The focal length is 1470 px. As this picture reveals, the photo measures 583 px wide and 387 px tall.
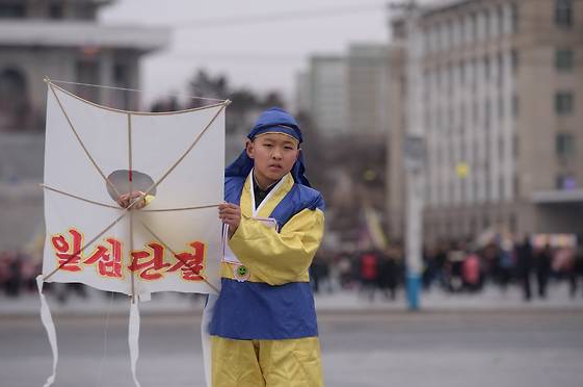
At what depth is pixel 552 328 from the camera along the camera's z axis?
23.6 m

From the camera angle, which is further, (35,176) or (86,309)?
(35,176)

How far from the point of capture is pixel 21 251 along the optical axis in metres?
55.3

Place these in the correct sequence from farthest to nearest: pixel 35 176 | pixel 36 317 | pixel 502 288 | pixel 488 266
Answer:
pixel 35 176
pixel 488 266
pixel 502 288
pixel 36 317

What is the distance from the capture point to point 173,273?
7.10 meters

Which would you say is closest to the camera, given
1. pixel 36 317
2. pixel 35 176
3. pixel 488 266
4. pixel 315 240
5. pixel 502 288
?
pixel 315 240

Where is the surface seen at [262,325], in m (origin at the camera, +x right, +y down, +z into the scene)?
(-0.13, 0.58, 6.48)

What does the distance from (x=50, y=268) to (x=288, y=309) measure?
1327 mm

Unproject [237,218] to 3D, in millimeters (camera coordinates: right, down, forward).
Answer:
(-234, 110, 6389)

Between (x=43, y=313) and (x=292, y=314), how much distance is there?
4.48 ft

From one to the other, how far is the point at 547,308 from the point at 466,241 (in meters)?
21.5

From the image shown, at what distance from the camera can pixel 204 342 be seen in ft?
22.5

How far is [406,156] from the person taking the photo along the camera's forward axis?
30.9m

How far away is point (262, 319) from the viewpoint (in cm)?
649

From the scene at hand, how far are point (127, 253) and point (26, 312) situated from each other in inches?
982

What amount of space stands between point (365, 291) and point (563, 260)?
45.3 feet

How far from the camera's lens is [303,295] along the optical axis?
661 centimetres

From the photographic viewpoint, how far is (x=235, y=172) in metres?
6.99

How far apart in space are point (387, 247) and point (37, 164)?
117 ft

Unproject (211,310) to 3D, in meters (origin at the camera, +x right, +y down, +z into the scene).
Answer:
(-0.37, 0.54, 6.84)

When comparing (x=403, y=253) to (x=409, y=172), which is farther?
(x=403, y=253)

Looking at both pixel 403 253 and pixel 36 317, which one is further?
pixel 403 253

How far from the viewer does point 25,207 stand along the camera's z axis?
71.4 meters
